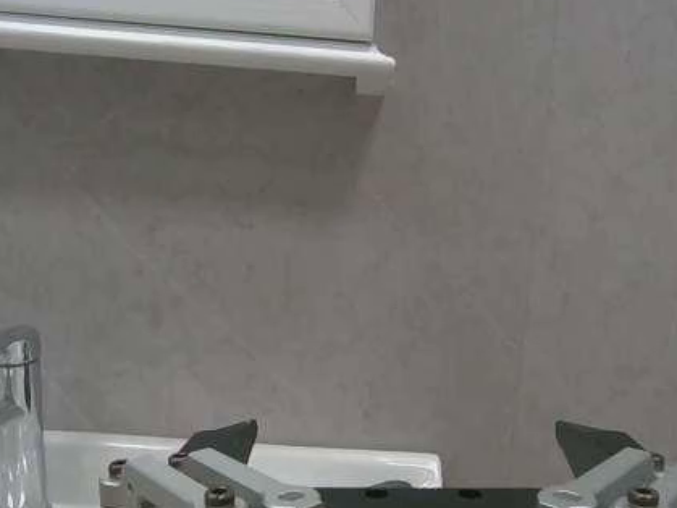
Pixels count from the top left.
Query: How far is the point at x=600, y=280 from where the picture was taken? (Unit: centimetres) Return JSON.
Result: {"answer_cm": 63.2}
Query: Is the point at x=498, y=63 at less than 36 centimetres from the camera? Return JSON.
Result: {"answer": false}
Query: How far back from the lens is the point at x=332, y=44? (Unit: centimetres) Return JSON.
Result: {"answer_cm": 51.1}
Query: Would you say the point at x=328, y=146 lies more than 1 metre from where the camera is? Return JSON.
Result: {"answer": false}
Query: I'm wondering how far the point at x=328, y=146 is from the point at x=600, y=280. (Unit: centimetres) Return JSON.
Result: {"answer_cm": 30.8}
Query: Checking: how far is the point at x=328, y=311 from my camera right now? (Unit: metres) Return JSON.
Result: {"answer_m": 0.640}
